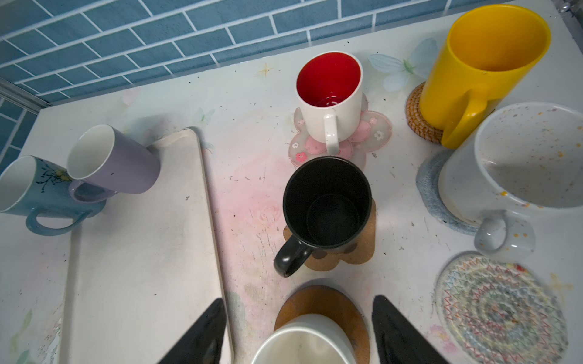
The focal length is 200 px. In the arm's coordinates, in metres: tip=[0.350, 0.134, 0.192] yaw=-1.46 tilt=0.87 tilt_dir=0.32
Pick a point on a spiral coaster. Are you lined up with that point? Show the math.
Spiral coaster: at (501, 308)
Spot straight below the gripper: (329, 288)
Error right in the picture: about 0.174 m
Error up in the picture: about -0.015 m
Picture right, in the arm's axes = (cos(yaw), sin(yaw)) = (cos(-1.46), sin(-1.46)) = (0.111, -0.994)
Picture up, in the arm's axes = (-sin(yaw), cos(yaw)) = (0.994, 0.111)
Move = error right * picture right + error up * picture up = 0.174 * (0.111, -0.994) + (-0.015) * (0.994, 0.111) = (0.004, -0.175) m
Goal = tip + move = (0.350, 0.134) + (0.004, -0.175) = (0.354, -0.041) m
Distance to move = sqrt(0.004^2 + (-0.175)^2) = 0.175 m
Lined up (within 0.02 m)? 0.175 >= 0.02, so no
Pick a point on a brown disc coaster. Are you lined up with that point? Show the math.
Brown disc coaster: at (318, 302)
Spot straight below the gripper: (329, 288)
Error right in the picture: about -0.014 m
Error up in the picture: about -0.015 m
Picture right, in the arm's axes = (cos(yaw), sin(yaw)) = (cos(-1.46), sin(-1.46)) = (0.111, -0.994)
Picture up, in the arm's axes = (-sin(yaw), cos(yaw)) = (0.994, 0.111)
Move = error right * picture right + error up * picture up = -0.014 * (0.111, -0.994) + (-0.015) * (0.994, 0.111) = (-0.016, 0.012) m
Goal = tip + move = (0.350, 0.134) + (-0.016, 0.012) = (0.334, 0.146) m
Distance to move = sqrt((-0.016)^2 + 0.012^2) = 0.02000 m
Lined up (within 0.02 m)? 0.02000 >= 0.02, so no
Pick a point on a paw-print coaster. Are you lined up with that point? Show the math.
Paw-print coaster: at (356, 255)
Spot straight below the gripper: (329, 288)
Error right in the picture: about 0.036 m
Error up in the picture: about 0.036 m
Picture right, in the arm's axes = (cos(yaw), sin(yaw)) = (cos(-1.46), sin(-1.46)) = (0.111, -0.994)
Picture up, in the arm's axes = (-sin(yaw), cos(yaw)) = (0.994, 0.111)
Move = error right * picture right + error up * picture up = 0.036 * (0.111, -0.994) + 0.036 * (0.994, 0.111) = (0.040, -0.032) m
Goal = tip + move = (0.350, 0.134) + (0.040, -0.032) = (0.390, 0.102) m
Distance to move = sqrt(0.040^2 + (-0.032)^2) = 0.051 m
Lined up (within 0.02 m)? 0.051 >= 0.02, so no
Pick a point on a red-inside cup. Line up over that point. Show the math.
Red-inside cup: at (329, 94)
Spot straight below the gripper: (329, 288)
Error right in the picture: about 0.019 m
Error up in the picture: about 0.255 m
Picture right, in the arm's axes = (cos(yaw), sin(yaw)) = (cos(-1.46), sin(-1.46)) = (0.111, -0.994)
Picture up, in the arm's axes = (-sin(yaw), cos(yaw)) = (0.994, 0.111)
Move = error right * picture right + error up * picture up = 0.019 * (0.111, -0.994) + 0.255 * (0.994, 0.111) = (0.256, 0.009) m
Goal = tip + move = (0.350, 0.134) + (0.256, 0.009) = (0.606, 0.143) m
Distance to move = sqrt(0.256^2 + 0.009^2) = 0.256 m
Lined up before the move (within 0.02 m)? 0.256 >= 0.02, so no
